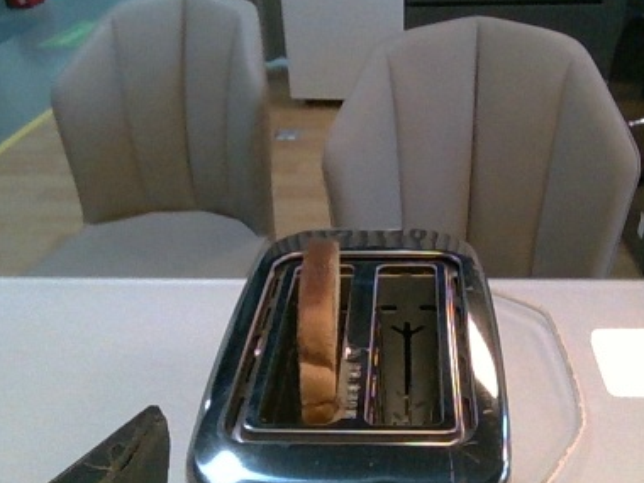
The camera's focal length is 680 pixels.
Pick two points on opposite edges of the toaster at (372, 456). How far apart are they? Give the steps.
Actual size ≈ 14.1 cm
Opposite edges: (188, 456), (509, 456)
Apparent size = 509 − 188 = 321 px
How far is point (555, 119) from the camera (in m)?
1.094
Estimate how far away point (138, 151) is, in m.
1.425
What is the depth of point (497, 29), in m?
1.095
